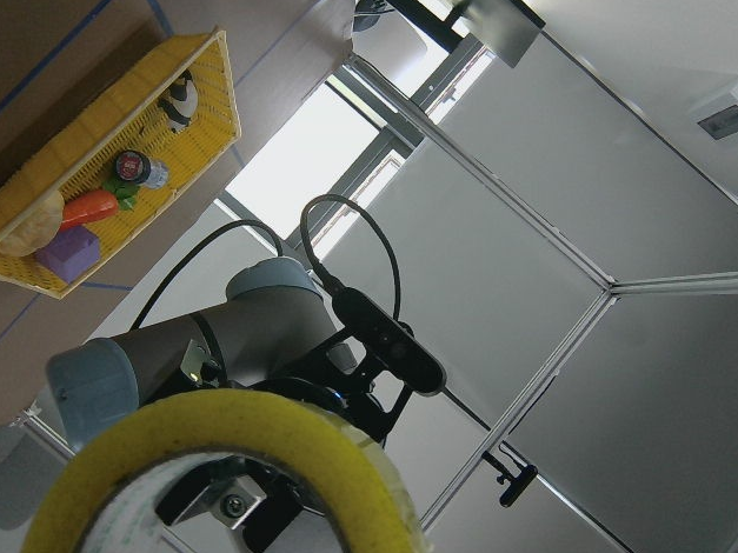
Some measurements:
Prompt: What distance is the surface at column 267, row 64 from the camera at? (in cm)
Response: 100.7 centimetres

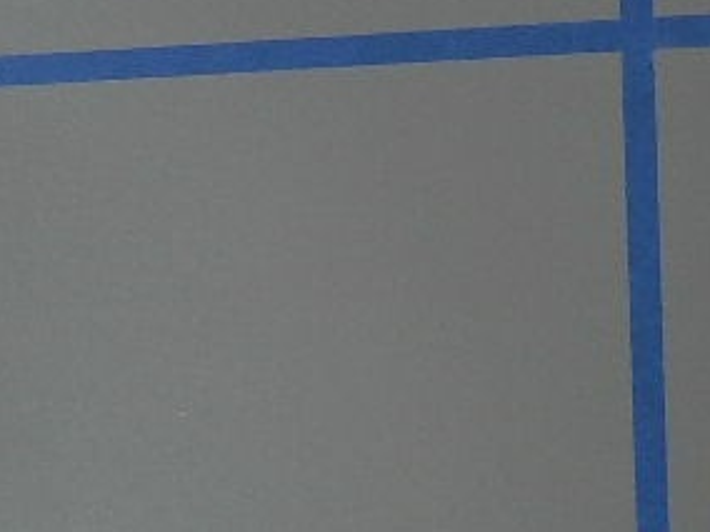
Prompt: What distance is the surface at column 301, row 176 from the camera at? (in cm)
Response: 38.1 centimetres

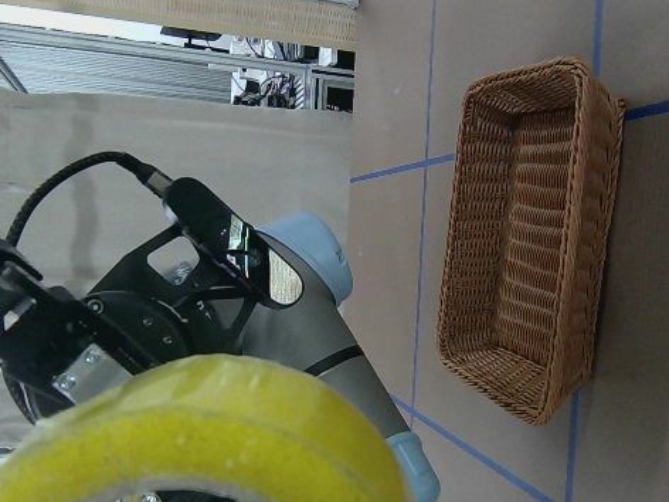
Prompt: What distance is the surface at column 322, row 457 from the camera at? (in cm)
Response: 11.8 centimetres

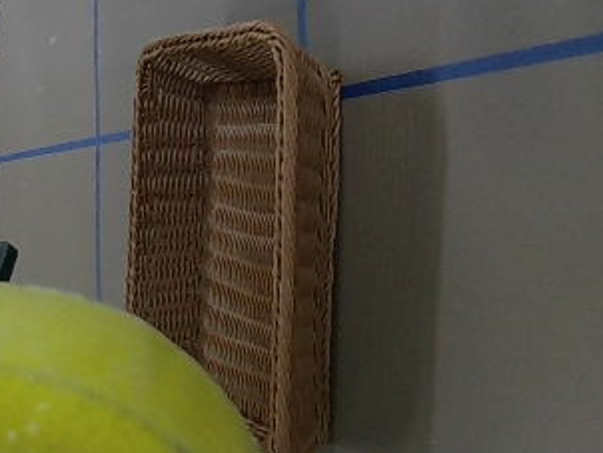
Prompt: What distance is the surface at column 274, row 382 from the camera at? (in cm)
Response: 62.7 centimetres

